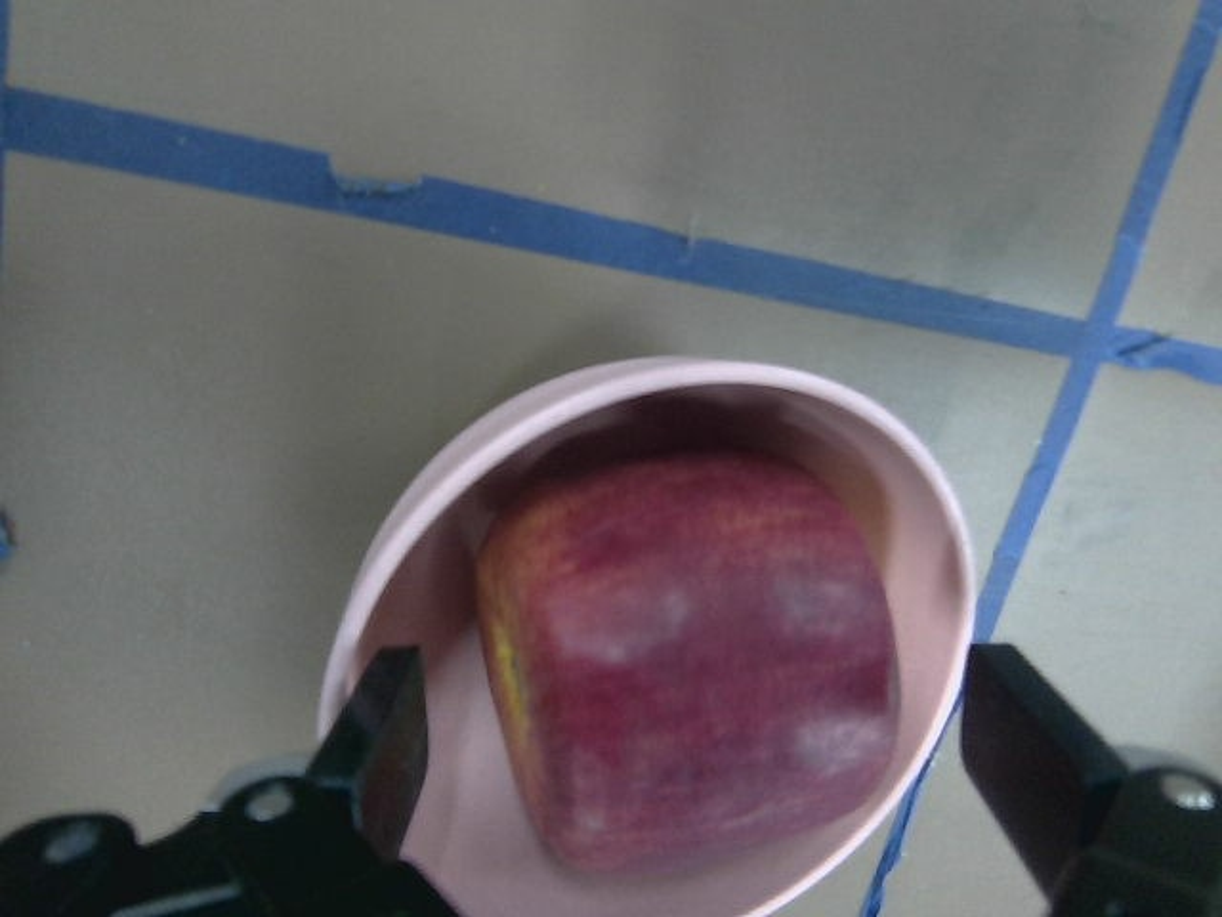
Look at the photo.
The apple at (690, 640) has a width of 6.8 cm.
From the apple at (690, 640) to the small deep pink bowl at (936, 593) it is 5.9 cm.
